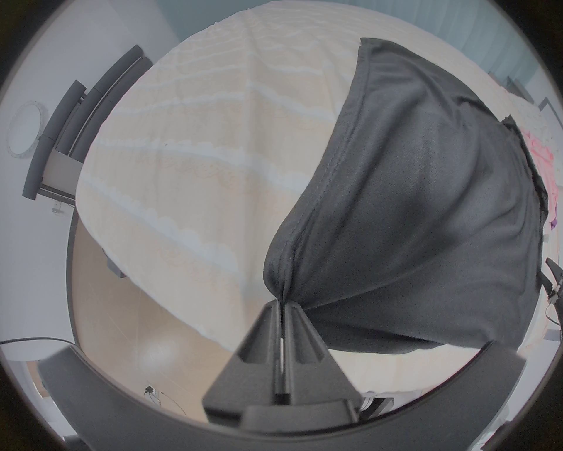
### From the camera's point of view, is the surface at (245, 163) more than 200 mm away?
Nope

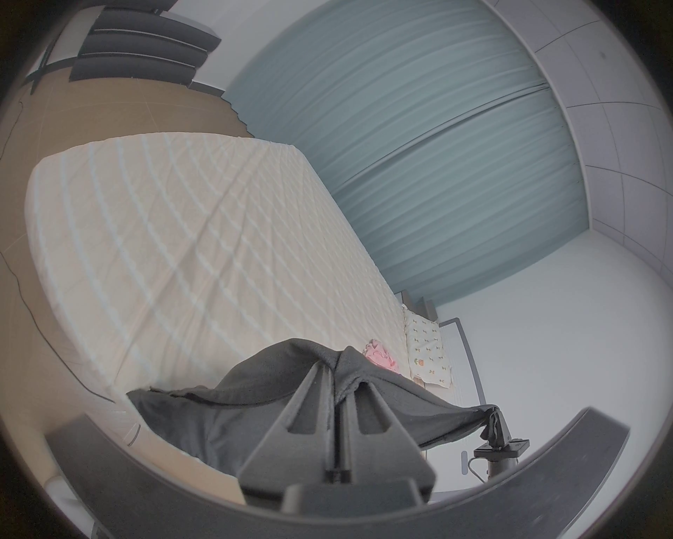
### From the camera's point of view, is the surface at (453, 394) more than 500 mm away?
Yep

